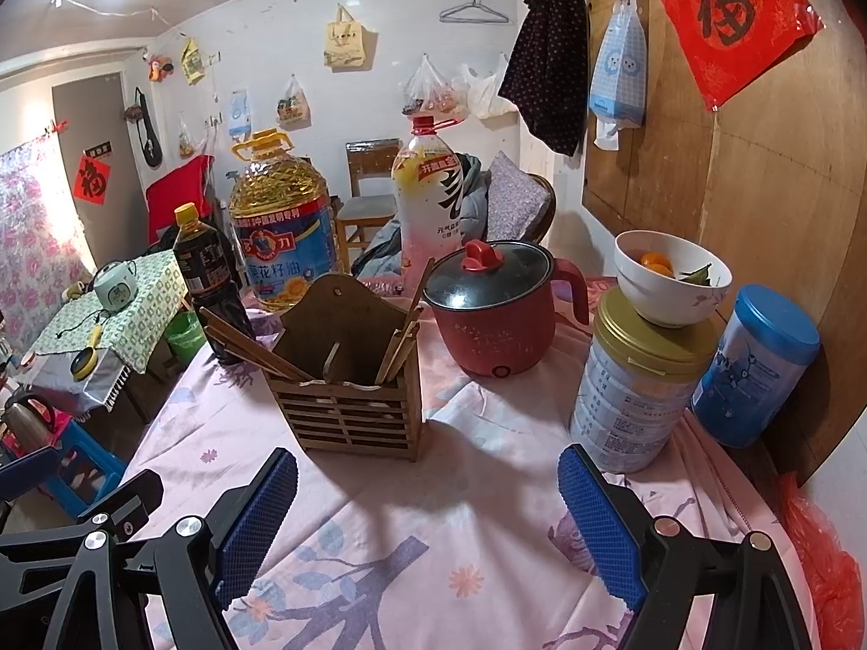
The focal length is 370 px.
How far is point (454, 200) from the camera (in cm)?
49.8
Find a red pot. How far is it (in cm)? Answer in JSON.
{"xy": [488, 297], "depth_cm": 39.8}
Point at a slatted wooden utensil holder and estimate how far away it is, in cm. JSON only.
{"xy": [339, 329], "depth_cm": 36.1}
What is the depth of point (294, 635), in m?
0.244
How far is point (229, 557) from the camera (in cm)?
7.1
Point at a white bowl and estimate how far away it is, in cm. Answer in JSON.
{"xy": [667, 302], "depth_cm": 24.7}
